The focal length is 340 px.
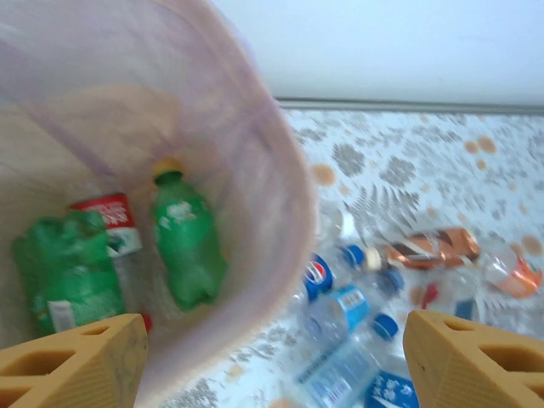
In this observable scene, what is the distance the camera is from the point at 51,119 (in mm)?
279

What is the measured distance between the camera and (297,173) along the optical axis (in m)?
0.17

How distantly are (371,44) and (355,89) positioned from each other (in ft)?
0.34

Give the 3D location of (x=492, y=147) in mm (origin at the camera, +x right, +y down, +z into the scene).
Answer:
(435, -110, 643)

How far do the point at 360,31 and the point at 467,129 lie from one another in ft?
1.01

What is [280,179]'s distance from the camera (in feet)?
0.62

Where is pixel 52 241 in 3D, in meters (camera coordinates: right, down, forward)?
(-0.183, 0.032, 0.281)

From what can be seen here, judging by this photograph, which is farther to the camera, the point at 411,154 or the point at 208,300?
the point at 411,154

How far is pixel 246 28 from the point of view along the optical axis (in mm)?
475

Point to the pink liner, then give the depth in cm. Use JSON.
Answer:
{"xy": [255, 162], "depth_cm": 21.3}

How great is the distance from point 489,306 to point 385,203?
0.718 feet

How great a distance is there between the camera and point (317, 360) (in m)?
0.39

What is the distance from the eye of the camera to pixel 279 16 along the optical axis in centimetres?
46.5

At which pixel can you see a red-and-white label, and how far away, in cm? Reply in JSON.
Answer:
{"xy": [108, 225], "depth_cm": 33.8}

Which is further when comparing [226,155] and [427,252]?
[427,252]

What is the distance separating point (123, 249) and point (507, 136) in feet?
2.40

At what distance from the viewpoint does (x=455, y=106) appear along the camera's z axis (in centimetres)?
68.5

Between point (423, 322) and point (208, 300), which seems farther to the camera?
point (208, 300)

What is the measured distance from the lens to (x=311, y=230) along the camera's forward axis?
163 millimetres
